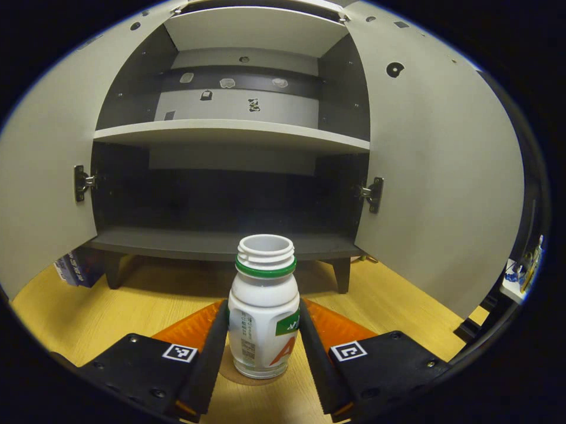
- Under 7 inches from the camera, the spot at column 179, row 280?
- No.
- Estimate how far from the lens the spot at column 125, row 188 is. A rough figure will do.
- 11 inches from the camera.
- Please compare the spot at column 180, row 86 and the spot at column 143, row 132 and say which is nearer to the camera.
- It's the spot at column 143, row 132.
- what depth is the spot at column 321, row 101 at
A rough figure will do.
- Roughly 18 inches from the viewpoint.
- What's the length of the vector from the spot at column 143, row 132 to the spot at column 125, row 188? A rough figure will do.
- Roughly 8 inches in a straight line.
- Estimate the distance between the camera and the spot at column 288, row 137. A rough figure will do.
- It's roughly 10 inches from the lens.
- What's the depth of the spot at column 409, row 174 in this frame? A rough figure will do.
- Roughly 8 inches.
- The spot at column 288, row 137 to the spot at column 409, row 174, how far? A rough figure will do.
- Estimated: 7 inches.
